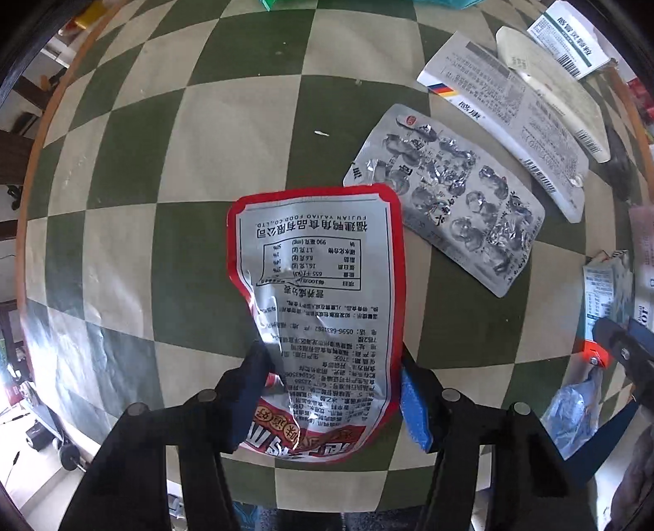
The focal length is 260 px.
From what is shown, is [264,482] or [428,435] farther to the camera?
[264,482]

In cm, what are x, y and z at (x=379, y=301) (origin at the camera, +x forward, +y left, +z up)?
(9.4, -2.0, -1.3)

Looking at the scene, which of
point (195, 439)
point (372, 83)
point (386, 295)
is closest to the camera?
point (195, 439)

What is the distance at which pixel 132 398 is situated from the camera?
12.9cm

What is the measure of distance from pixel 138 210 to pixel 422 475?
265 mm

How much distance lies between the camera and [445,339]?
0.12 meters

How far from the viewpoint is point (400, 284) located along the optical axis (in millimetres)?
94

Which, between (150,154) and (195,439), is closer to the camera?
(195,439)

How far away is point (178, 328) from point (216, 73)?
6.40 inches

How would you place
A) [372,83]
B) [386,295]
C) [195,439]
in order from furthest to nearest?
[372,83], [386,295], [195,439]

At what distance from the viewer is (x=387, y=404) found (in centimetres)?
9.4

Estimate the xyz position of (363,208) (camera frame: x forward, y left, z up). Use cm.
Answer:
(9.5, -1.4, 2.2)

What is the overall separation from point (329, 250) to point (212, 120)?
108 millimetres

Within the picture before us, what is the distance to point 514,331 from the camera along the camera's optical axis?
0.12 meters

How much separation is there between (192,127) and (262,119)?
4.6 centimetres

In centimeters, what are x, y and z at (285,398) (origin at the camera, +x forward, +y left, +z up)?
(9.9, 1.8, -5.8)

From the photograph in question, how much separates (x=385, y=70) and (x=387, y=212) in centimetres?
10.2

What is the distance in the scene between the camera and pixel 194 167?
0.401ft

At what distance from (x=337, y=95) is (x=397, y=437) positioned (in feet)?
0.67

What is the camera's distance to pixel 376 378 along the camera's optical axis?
0.09 metres

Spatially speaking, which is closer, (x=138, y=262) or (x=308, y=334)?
(x=308, y=334)

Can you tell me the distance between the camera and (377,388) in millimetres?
93

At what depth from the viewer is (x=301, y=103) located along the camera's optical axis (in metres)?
0.12
